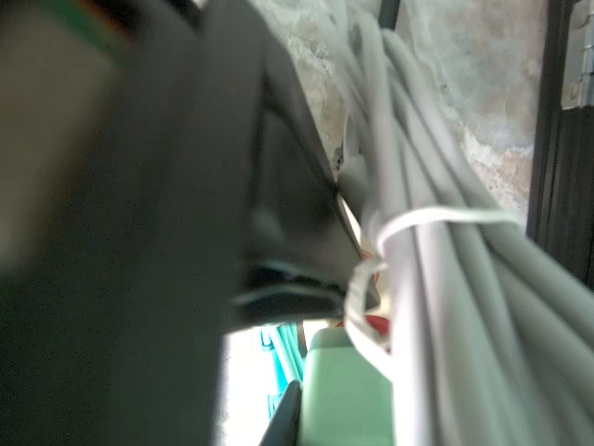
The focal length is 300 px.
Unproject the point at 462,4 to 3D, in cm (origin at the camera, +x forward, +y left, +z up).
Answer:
(11.6, -6.9, 8.4)

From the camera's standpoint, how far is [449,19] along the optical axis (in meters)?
0.117

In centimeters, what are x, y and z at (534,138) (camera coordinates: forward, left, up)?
(12.2, -11.0, 3.7)

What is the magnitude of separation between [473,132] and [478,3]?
0.048 m

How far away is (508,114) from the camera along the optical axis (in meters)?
0.122

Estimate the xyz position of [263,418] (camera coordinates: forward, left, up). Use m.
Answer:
(0.162, 0.017, -0.098)

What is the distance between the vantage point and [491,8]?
0.115m

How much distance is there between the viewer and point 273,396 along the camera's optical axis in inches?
6.16

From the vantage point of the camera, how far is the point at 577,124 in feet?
0.303

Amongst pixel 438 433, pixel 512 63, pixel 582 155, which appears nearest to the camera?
pixel 438 433

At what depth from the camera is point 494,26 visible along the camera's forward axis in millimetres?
116

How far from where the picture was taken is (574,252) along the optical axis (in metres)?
0.095

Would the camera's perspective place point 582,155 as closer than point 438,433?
No

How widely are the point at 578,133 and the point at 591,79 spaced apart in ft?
0.053

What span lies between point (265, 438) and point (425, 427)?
0.042 meters

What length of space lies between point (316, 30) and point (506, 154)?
0.099m

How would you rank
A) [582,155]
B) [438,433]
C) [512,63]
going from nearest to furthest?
1. [438,433]
2. [582,155]
3. [512,63]

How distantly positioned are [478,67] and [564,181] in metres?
0.057

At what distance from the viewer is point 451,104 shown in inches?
4.86

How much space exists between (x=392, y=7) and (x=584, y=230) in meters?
0.108

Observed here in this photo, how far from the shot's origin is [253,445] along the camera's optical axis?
0.546 feet
